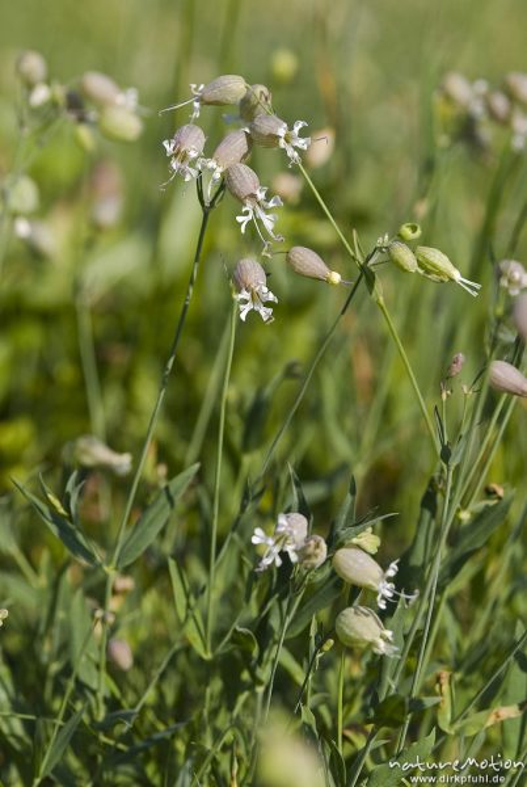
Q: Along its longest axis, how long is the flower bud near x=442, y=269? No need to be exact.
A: 0.02 m
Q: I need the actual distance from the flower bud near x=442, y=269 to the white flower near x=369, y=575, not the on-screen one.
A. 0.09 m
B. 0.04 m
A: A. 0.09 m
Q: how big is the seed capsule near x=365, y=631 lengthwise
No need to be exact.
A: 0.02 m
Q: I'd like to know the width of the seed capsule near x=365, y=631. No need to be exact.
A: 0.01 m
